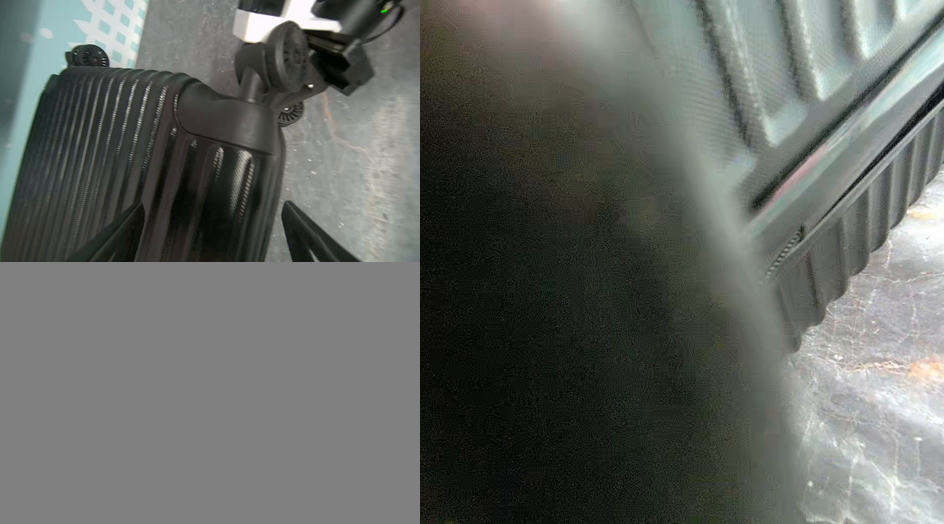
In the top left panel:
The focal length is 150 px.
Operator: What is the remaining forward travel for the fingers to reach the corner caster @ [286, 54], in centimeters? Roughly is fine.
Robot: 6cm
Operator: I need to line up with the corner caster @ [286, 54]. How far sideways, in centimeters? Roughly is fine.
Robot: right 6cm
